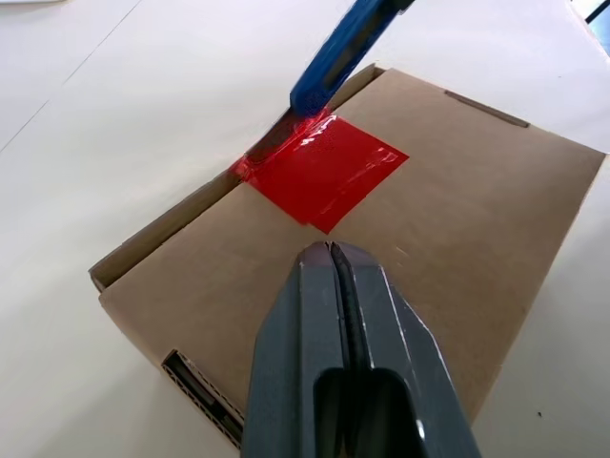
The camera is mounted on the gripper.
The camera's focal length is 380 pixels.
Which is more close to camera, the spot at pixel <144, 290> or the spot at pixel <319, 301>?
The spot at pixel <319, 301>
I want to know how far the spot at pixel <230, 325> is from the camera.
Approx. 0.093 m
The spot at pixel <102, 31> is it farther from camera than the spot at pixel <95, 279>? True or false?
True
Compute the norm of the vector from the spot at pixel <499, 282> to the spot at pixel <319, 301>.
Approx. 0.061 m
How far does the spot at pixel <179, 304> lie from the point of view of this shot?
Approx. 0.096 m
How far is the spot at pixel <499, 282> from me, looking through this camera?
Approx. 0.101 m
